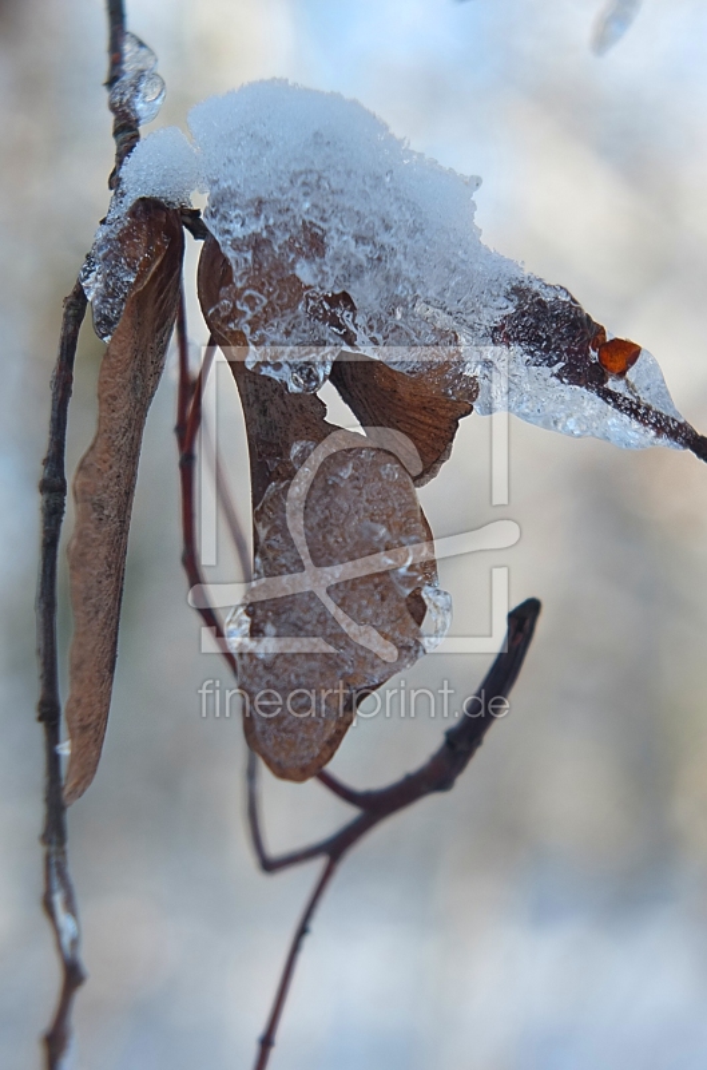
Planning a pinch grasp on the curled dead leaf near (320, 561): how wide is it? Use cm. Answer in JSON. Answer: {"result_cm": 1.2}
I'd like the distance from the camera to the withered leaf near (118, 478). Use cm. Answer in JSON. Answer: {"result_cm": 6.0}
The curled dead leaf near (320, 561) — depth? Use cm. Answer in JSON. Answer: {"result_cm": 6.4}
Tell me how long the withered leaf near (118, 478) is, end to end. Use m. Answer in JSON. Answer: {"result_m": 0.039}
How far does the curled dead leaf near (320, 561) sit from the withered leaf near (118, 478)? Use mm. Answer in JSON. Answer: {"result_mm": 15}
